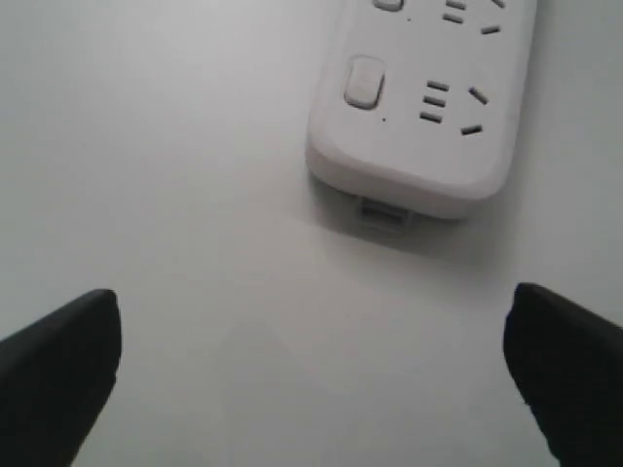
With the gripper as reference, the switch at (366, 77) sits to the right.
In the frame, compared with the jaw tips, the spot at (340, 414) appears lower.
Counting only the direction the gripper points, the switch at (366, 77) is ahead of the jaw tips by 2.6 inches.
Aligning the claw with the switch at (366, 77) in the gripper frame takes 0.7 inches right and 2.3 inches up.
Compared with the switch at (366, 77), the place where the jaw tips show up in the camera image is lower.
